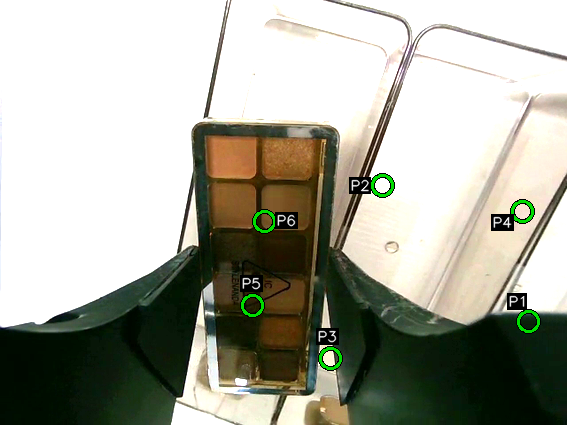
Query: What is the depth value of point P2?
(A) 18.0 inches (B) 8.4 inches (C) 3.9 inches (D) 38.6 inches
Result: (B) 8.4 inches
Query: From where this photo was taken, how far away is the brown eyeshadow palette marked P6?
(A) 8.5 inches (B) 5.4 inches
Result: (B) 5.4 inches
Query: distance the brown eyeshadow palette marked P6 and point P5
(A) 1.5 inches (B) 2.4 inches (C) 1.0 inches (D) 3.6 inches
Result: (A) 1.5 inches
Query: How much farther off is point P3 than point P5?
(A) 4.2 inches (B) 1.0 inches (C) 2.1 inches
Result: (A) 4.2 inches
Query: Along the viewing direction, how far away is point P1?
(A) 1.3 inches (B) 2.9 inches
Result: (A) 1.3 inches
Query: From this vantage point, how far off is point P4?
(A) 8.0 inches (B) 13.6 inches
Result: (A) 8.0 inches
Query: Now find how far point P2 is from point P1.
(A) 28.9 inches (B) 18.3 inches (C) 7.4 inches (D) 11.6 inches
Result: (C) 7.4 inches
